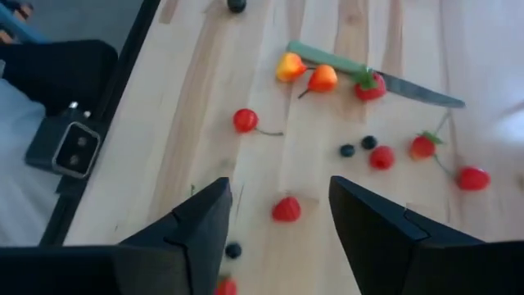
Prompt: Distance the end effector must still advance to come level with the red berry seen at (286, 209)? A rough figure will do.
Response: ~12 cm

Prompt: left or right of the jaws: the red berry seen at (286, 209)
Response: right

